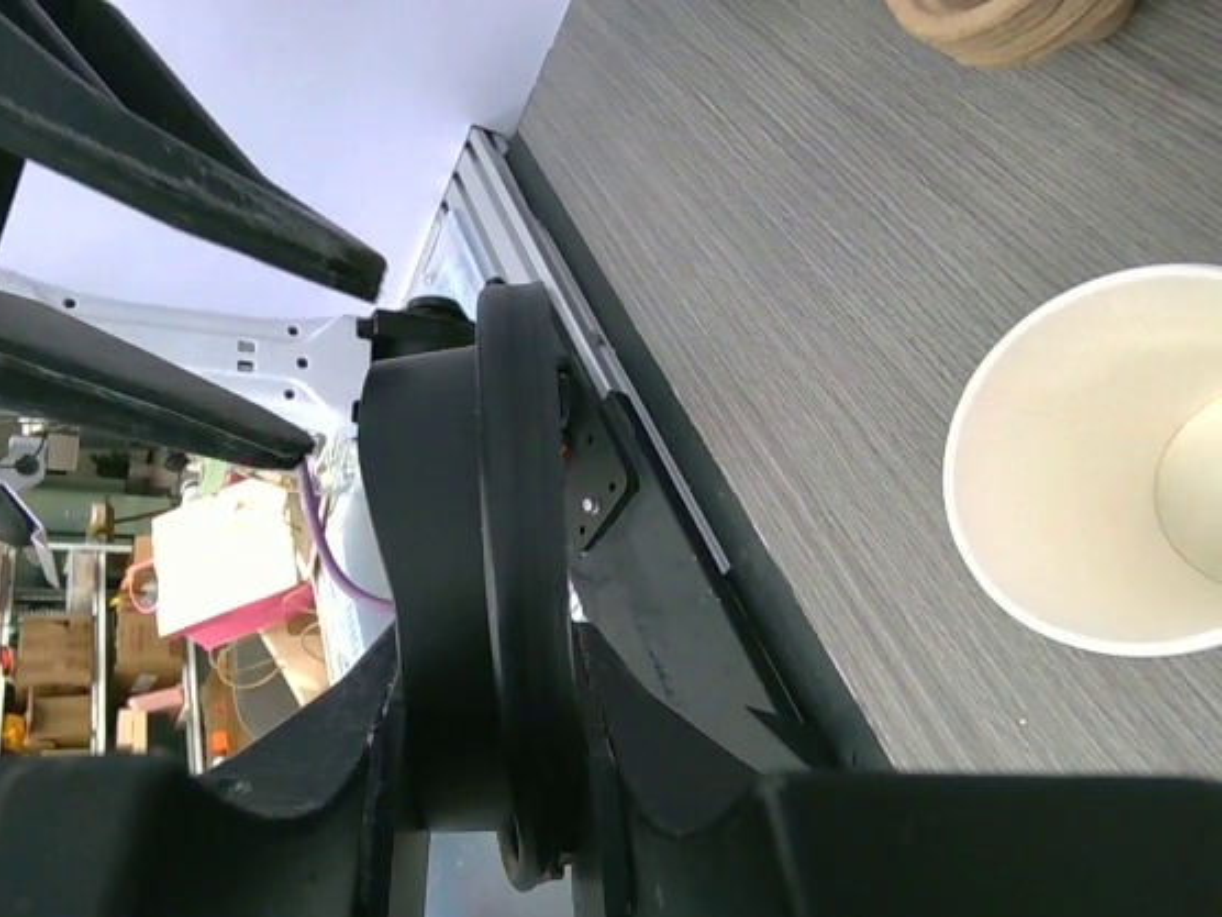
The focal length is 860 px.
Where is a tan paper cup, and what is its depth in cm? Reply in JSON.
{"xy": [1082, 460], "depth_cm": 24.4}
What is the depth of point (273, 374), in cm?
45.8
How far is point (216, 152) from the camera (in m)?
0.140
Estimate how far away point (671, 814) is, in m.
0.061
